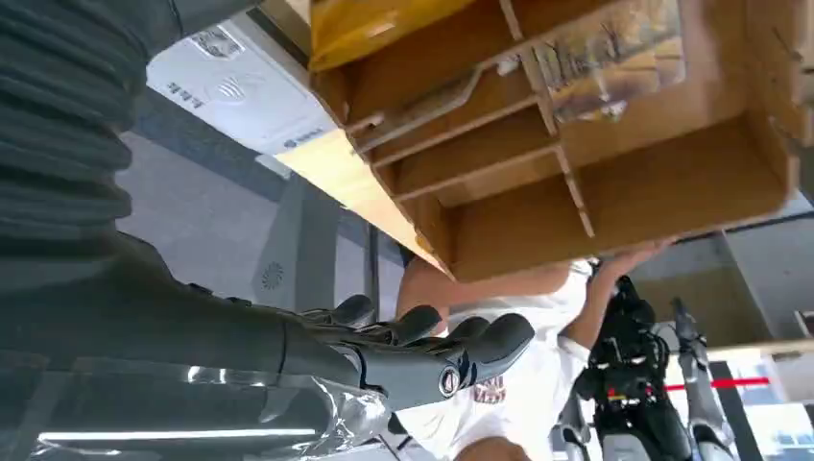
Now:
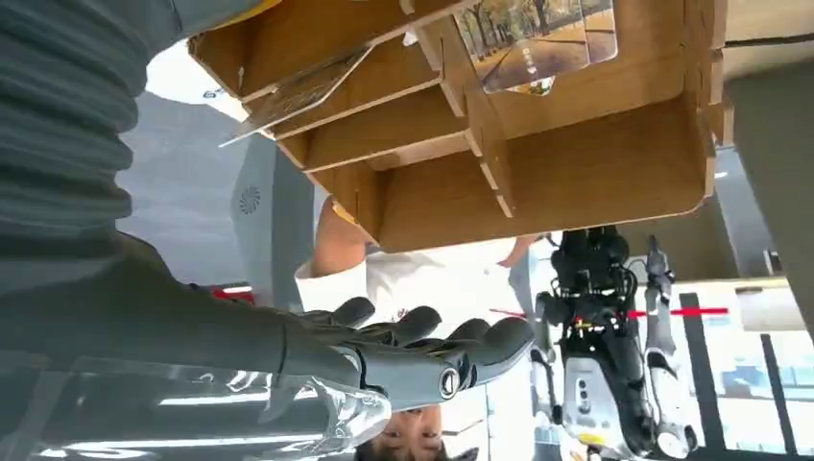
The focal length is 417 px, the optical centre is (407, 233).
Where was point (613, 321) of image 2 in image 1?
[649, 392]
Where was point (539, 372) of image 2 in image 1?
[575, 453]
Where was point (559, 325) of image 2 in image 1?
[590, 399]
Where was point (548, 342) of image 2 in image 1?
[580, 419]
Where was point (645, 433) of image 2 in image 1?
out of view
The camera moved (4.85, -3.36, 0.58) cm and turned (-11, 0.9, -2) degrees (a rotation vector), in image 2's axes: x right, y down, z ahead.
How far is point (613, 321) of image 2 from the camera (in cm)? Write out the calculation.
In image 1: (649, 392)
Lens distortion: small
Without the rotation = (649, 392) rotated by (11, -0.9, 2) degrees = (624, 312)
Disparity in x = 624 − 613 = 11 px
Pixels from centre = 624 − 407 = 217 px
Depth = (focal length × move right − pixels from centre × move ahead) ÷ disparity = (417 × 4.85 − 217 × 0.58) ÷ 11 = (2022.45 − 125.86) ÷ 11 = 1896.59 ÷ 11 = 172.4 cm
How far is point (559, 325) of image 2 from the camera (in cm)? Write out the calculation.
In image 1: (590, 399)
Lens distortion: small
Without the rotation = (590, 399) rotated by (11, -0.9, 2) degrees = (568, 317)
Disparity in x = 568 − 559 = 9 px, too small to triangulate
Depth by eye ≈ 192.9 cm
